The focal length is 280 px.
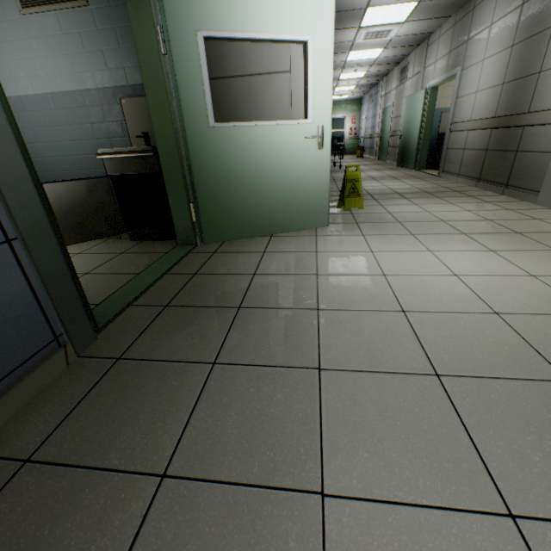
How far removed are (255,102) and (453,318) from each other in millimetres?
2848

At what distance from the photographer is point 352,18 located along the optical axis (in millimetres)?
5930

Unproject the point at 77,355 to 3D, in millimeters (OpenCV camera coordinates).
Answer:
(-1019, 415, 1421)

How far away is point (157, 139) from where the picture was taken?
249 cm

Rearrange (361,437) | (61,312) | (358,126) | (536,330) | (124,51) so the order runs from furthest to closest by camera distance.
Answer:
(358,126), (124,51), (536,330), (61,312), (361,437)

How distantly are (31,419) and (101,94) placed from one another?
11.3ft

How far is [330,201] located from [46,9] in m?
4.06

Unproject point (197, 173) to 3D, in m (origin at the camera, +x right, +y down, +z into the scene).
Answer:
(-0.73, -0.96, 2.59)

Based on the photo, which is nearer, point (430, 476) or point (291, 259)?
point (430, 476)

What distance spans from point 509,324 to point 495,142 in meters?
4.72

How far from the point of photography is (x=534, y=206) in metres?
3.69

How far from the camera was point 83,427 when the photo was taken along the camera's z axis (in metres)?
1.05

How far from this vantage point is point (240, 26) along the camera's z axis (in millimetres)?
2260

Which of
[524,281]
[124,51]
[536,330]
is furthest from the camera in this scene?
[124,51]

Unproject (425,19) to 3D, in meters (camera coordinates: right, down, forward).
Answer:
(3.40, -5.80, 6.23)

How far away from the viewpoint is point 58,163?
3.51 m

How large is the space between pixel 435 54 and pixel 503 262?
7618 millimetres

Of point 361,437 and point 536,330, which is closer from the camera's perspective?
point 361,437

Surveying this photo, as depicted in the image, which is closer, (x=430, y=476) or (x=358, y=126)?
(x=430, y=476)

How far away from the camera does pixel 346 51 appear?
808 cm

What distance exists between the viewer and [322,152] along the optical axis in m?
2.88

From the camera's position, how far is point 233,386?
1.19m

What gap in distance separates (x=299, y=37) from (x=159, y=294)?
248 centimetres
